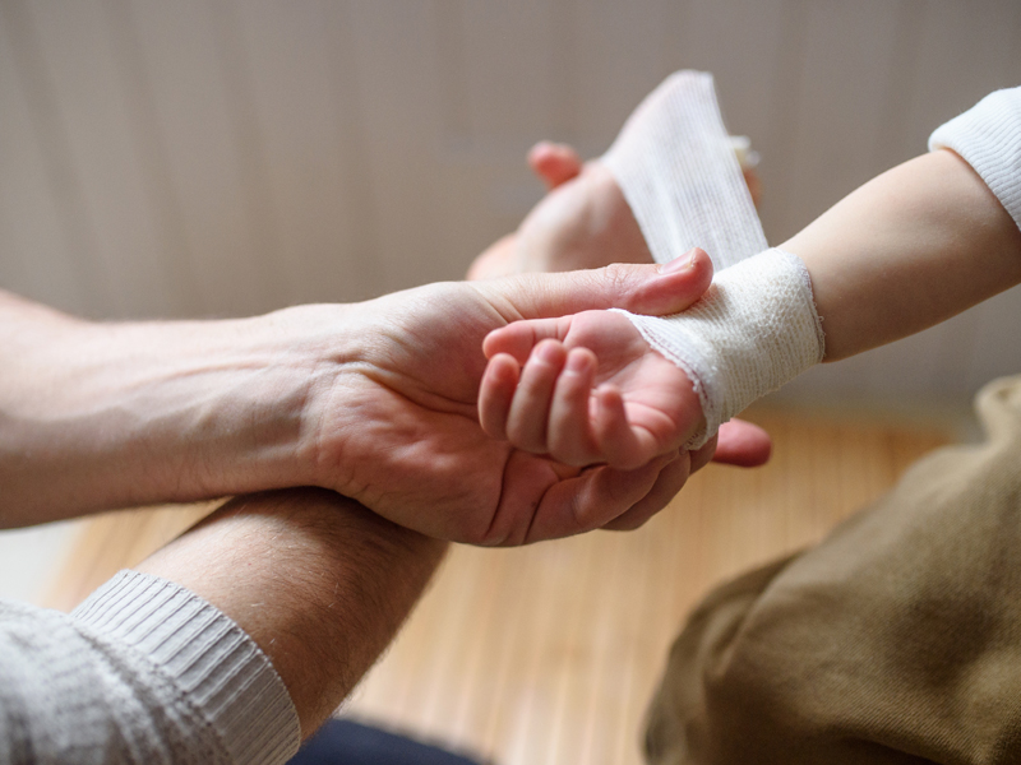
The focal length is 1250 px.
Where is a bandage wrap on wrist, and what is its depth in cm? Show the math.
Pixel: (729, 230)
Opposite edges: (660, 87), (760, 395)
Apparent size = √((760 − 660)² + (395 − 87)²) = 324 px
Actual size ≈ 10.5 cm
Depth = focal length × actual size ÷ apparent size = 1250 × 10.5 ÷ 324 = 40.5 cm
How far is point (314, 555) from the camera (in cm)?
36.8
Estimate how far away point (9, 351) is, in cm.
43.6
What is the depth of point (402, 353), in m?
0.376
